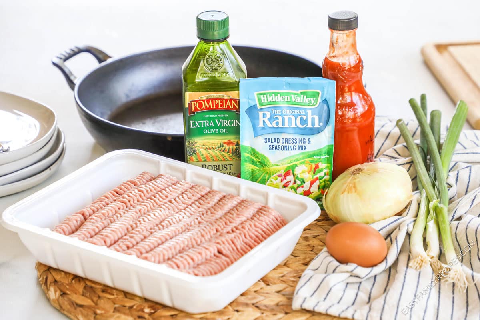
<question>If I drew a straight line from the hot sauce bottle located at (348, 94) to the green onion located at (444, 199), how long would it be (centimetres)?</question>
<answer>14.9 cm</answer>
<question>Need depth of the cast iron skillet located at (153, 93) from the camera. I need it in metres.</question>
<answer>1.207 m</answer>
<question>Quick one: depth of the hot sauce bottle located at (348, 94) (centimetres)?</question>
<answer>95.5 cm</answer>
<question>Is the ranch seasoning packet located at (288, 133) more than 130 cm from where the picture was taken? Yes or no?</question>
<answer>no</answer>
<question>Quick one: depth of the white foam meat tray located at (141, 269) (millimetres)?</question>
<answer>806 mm</answer>
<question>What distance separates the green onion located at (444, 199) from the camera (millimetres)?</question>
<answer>943 mm</answer>
